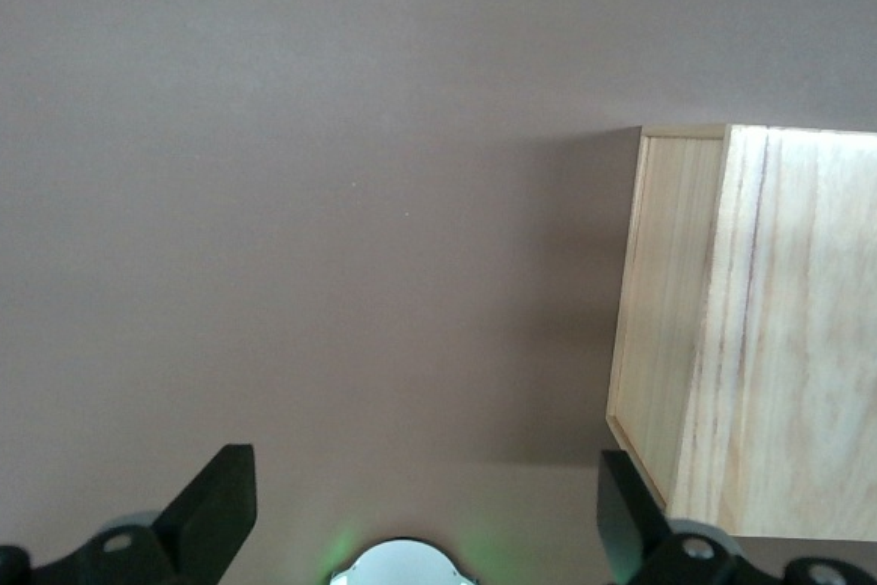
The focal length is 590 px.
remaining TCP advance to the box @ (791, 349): 29.6 centimeters
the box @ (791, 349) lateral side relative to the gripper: right
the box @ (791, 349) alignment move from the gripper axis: right 27.1 centimeters, down 3.2 centimeters
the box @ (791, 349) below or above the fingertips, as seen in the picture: above
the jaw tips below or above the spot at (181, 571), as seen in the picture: above
